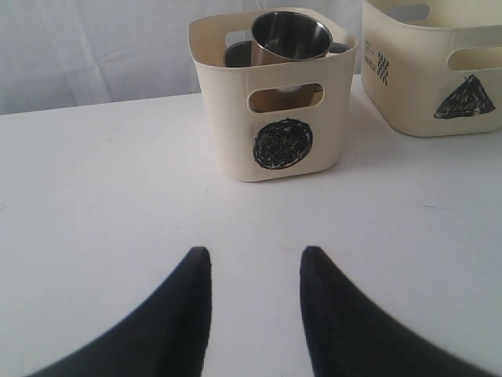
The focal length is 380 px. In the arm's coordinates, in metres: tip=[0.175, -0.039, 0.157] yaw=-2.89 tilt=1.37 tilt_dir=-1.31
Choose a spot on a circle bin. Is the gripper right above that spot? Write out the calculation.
Circle bin: pixel (274, 93)
Spot straight below the gripper: below the image
Gap right in the image ≈ 0.025 m
Gap up in the image ≈ 0.353 m
Image right, in the arm's axes = (cos(yaw), sin(yaw)) = (cos(-2.89), sin(-2.89)) = (-0.969, -0.249)
Image up, in the arm's axes = (-sin(yaw), cos(yaw)) = (0.249, -0.969)
Move = gap right * image right + gap up * image up = 0.025 * (-0.969, -0.249) + 0.353 * (0.249, -0.969) = (0.064, -0.348) m
New position = tip + move = (0.175, -0.039) + (0.064, -0.348) = (0.239, -0.387) m
Distance to move = sqrt(0.064^2 + (-0.348)^2) = 0.354 m
Lined up (within 0.02 m)? 0.354 >= 0.02, so no
